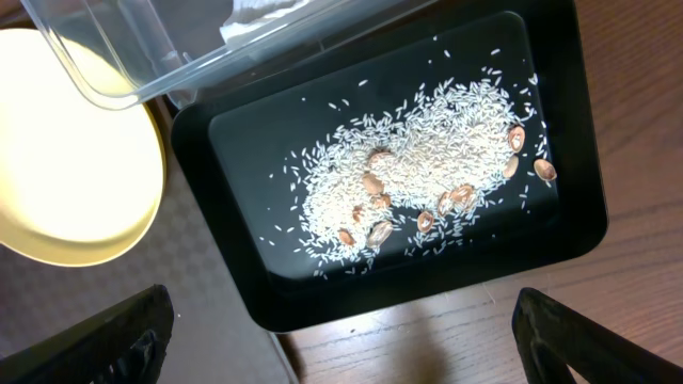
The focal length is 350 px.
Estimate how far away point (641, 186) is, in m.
0.27
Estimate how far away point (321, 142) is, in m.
0.27
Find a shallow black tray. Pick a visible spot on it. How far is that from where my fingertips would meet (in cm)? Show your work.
Where the fingertips would meet: pixel (337, 317), depth ~ 9.5 cm
Shallow black tray: pixel (238, 132), depth ~ 27.5 cm
Forward = object depth - fingertip depth = 27.5 - 9.5 = 18.0 cm
Right of the fingertips ~ -7.9 cm
Down from the fingertips ~ -8.1 cm
Distance = sqrt(forward**2 + right**2 + down**2) = sqrt(18.0**2 + (-7.9)**2 + (-8.1)**2) = 21.3 cm
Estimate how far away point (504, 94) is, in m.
0.25
